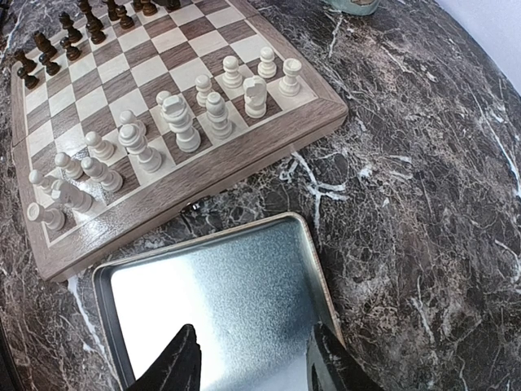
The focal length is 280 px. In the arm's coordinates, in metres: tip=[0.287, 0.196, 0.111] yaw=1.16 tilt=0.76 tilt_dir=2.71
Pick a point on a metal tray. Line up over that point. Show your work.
Metal tray: at (247, 283)
Spot straight below the gripper: (252, 312)
Error right in the image ≈ -0.003 m
Error up in the image ≈ 0.023 m
Image right, in the arm's axes = (cos(yaw), sin(yaw)) = (cos(1.16), sin(1.16)) = (0.399, 0.917)
Image up, in the arm's axes = (-sin(yaw), cos(yaw)) = (-0.917, 0.399)
Move = error right * image right + error up * image up = -0.003 * (0.399, 0.917) + 0.023 * (-0.917, 0.399) = (-0.022, 0.006) m
Target = tip + move = (0.287, 0.196) + (-0.022, 0.006) = (0.265, 0.202) m
Distance to move = sqrt((-0.022)^2 + 0.006^2) = 0.023 m
Lined up already (within 0.02 m)? 0.023 >= 0.02, so no
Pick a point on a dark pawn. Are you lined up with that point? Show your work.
Dark pawn: at (28, 64)
Spot straight below the gripper: (252, 312)
Error right in the image ≈ -0.257 m
Error up in the image ≈ 0.235 m
Image right, in the arm's axes = (cos(yaw), sin(yaw)) = (cos(1.16), sin(1.16)) = (0.399, 0.917)
Image up, in the arm's axes = (-sin(yaw), cos(yaw)) = (-0.917, 0.399)
Move = error right * image right + error up * image up = -0.257 * (0.399, 0.917) + 0.235 * (-0.917, 0.399) = (-0.318, -0.142) m
Target = tip + move = (0.287, 0.196) + (-0.318, -0.142) = (-0.031, 0.054) m
Distance to move = sqrt((-0.318)^2 + (-0.142)^2) = 0.348 m
Lined up (within 0.02 m)? 0.348 >= 0.02, so no
